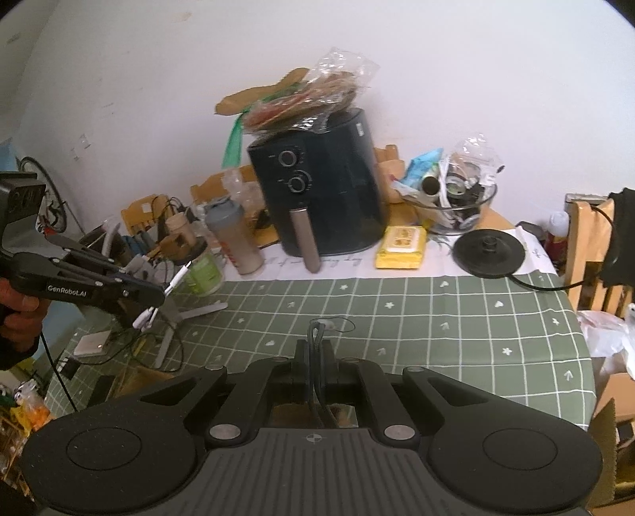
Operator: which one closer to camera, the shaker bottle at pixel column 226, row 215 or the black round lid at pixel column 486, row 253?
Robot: The black round lid
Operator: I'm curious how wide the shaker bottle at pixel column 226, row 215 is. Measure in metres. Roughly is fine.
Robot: Approx. 0.07 m
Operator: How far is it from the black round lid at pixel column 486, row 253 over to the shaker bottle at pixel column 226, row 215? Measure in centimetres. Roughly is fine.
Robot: Approx. 52 cm
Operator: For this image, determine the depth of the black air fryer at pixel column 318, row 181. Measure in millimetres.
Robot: Approx. 549 mm
